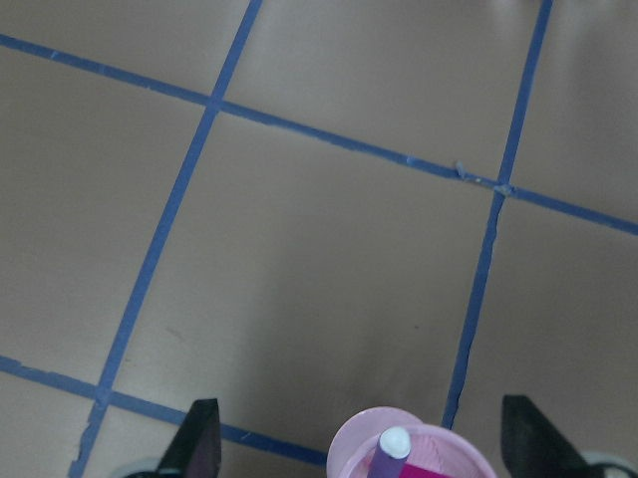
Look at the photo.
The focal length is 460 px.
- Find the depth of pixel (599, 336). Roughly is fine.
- 14 in.
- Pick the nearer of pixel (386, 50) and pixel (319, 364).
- Pixel (319, 364).
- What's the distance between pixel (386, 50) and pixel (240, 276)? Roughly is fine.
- 9 in.
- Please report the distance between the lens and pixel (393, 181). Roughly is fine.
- 15 in.
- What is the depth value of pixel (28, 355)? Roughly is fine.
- 13 in.
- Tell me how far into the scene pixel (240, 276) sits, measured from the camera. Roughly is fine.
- 14 in.
